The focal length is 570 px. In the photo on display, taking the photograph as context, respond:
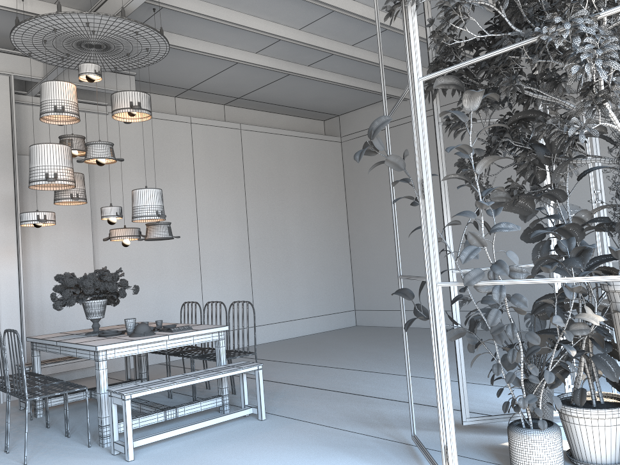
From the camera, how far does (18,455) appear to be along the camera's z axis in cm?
444

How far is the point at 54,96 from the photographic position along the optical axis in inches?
201

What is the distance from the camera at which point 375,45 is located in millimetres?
8045

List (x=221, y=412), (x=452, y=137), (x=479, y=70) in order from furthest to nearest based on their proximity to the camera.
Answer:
(x=452, y=137)
(x=221, y=412)
(x=479, y=70)

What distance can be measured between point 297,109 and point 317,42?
3.55m

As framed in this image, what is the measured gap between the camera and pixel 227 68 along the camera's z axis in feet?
28.0

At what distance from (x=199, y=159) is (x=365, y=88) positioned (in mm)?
3015

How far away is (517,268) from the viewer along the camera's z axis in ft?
9.07

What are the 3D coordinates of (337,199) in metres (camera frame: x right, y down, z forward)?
(0.56, -0.66, 11.45)

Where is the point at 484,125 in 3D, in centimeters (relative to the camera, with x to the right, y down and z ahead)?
(113, -70, 366)

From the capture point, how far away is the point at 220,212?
9533 mm

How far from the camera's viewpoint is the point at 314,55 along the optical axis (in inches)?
325

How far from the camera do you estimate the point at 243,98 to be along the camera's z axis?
10.1 metres

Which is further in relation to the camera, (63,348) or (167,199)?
(167,199)

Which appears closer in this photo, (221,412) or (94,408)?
(221,412)

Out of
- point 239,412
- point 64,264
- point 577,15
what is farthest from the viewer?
point 64,264

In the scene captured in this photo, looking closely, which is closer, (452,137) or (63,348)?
(63,348)

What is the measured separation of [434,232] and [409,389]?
4.38 feet

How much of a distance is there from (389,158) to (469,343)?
1.19 metres

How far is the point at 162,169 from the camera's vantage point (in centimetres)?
889

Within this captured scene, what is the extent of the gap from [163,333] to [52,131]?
4257 mm

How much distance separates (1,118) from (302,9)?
383cm

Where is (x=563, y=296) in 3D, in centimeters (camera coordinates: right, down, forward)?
(150, 38, 334)
